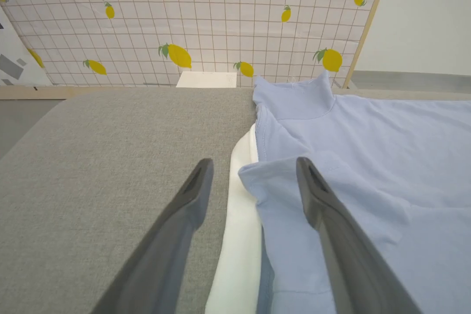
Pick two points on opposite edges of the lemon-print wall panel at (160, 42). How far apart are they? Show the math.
Actual span: about 119.8 cm
Opposite edges: (23, 42), (358, 42)
Span in pixels = 358 - 23 = 335 px
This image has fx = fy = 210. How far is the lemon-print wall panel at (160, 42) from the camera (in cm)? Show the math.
Distance = focal length * actual span / span in pixels = 210 * 119.8 / 335 = 75.1 cm
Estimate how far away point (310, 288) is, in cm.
16.0
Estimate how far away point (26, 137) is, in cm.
28.7
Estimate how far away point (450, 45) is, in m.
0.909
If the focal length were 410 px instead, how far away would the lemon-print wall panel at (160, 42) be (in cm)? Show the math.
Distance = focal length * actual span / span in pixels = 410 * 119.8 / 335 = 146.6 cm
